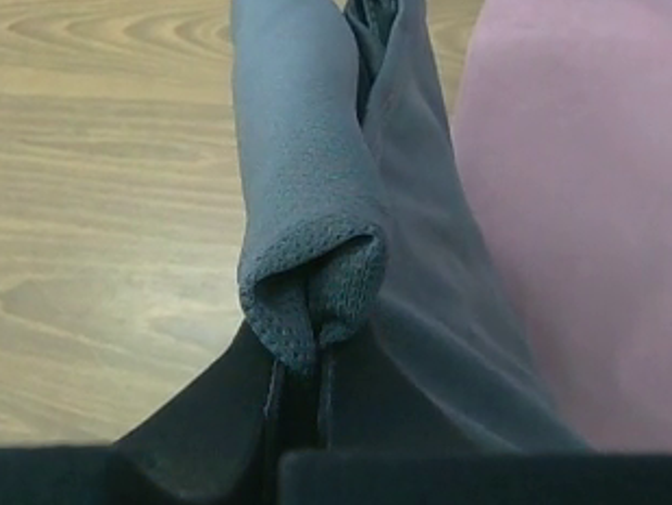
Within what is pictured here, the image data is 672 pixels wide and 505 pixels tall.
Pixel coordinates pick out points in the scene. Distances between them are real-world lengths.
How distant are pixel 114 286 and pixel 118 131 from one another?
3.63 inches

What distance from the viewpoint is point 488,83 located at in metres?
0.36

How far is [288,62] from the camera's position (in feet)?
0.47

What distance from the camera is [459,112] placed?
371mm

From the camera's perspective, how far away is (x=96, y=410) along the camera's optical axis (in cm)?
49.2

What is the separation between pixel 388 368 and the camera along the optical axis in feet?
0.34

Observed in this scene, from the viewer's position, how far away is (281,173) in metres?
0.12

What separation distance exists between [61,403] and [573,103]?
1.089ft

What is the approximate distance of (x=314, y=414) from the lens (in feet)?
0.30

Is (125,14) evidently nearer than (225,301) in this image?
No

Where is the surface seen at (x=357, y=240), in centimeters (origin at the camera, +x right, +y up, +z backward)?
(0.3, 0.2, -10.9)

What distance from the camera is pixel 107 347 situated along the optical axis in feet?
1.62

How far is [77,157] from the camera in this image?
1.696ft

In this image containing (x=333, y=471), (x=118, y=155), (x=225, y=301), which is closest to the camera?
(x=333, y=471)

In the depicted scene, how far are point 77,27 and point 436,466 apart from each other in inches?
21.38

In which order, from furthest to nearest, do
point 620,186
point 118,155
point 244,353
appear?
point 118,155 → point 620,186 → point 244,353

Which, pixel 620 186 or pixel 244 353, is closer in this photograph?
pixel 244 353

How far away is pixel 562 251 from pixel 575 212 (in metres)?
0.02

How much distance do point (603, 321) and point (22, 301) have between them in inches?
13.61

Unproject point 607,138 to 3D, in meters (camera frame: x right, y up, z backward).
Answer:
(0.112, 0.047, -0.347)

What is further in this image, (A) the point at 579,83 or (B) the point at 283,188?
(A) the point at 579,83

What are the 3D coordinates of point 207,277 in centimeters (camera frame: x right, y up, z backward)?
(-7.1, -1.3, -47.6)

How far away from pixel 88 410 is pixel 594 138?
1.043 feet
